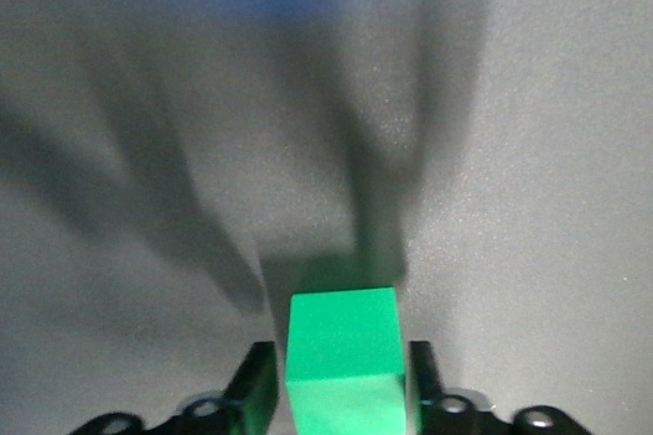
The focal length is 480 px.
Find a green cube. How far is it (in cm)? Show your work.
Position in the image: (346, 363)
Edges: (286, 370), (403, 362)
Size in the image = √((403 − 286)² + (370 − 362)²) = 117 px
Actual size ≈ 3.2 cm
Distance = focal length × actual size ÷ size in the image = 480 × 3.2 ÷ 117 = 13.1 cm
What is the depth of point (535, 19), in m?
0.11
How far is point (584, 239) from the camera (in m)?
0.16
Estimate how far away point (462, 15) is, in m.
0.11
